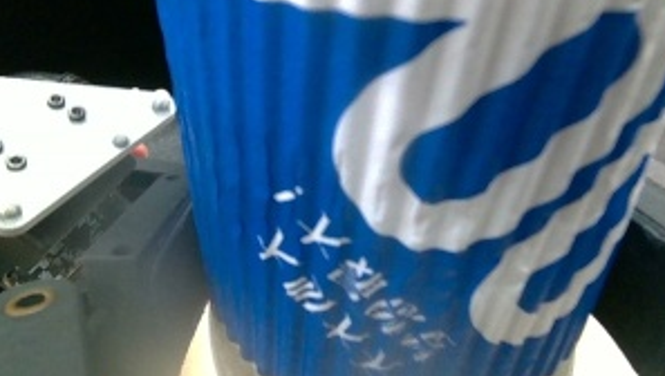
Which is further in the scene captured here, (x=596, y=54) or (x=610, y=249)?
(x=610, y=249)

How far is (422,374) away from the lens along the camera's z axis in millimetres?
65

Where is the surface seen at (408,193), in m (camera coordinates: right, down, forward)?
(0.008, 0.001, 0.050)

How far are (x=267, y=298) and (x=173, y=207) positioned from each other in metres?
0.024

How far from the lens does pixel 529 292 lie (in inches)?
2.38

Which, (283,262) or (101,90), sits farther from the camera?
(101,90)

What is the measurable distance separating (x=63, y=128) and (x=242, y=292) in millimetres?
109

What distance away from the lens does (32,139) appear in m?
0.141

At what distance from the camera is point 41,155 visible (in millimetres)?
140

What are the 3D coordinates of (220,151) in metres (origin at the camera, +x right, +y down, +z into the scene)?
(-0.013, -0.004, 0.055)

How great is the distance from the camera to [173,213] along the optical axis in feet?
0.247

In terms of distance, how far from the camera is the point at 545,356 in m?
0.070

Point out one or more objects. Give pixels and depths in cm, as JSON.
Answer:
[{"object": "top cup", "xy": [431, 171], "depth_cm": 4.9}]

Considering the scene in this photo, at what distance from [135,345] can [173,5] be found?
0.046m

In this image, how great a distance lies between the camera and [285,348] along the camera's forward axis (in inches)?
2.62

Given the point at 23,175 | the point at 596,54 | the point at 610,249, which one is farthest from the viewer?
the point at 23,175

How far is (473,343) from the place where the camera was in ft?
0.206

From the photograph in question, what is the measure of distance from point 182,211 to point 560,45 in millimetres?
59
